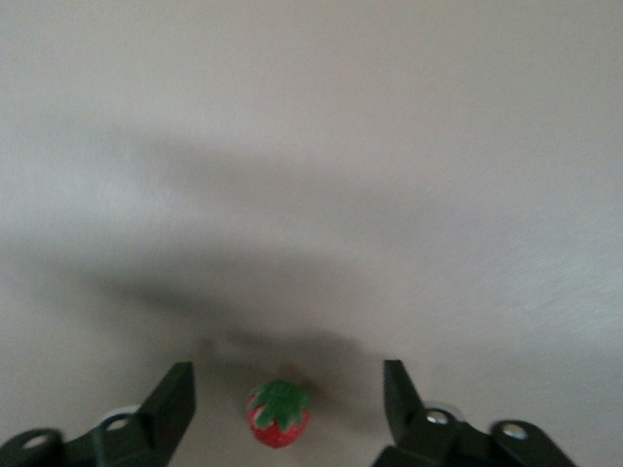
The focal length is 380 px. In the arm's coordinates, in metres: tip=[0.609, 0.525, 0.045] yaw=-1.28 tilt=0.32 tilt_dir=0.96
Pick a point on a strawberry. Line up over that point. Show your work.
Strawberry: pixel (278, 413)
Spot straight below the gripper: (307, 356)
Gap right in the image ≈ -0.010 m
Gap up in the image ≈ -0.022 m
Image right, in the arm's axes = (cos(yaw), sin(yaw)) = (cos(-1.28), sin(-1.28)) = (0.287, -0.958)
Image up, in the arm's axes = (-sin(yaw), cos(yaw)) = (0.958, 0.287)
Move = gap right × image right + gap up × image up = -0.010 × (0.287, -0.958) + (-0.022) × (0.958, 0.287) = (-0.024, 0.003) m
Target = tip + move = (0.609, 0.525) + (-0.024, 0.003) = (0.585, 0.528) m
Distance to move = √((-0.024)² + 0.003²) = 0.024 m
Lined up before moving (within 0.02 m)? 0.024 ≥ 0.02, so no
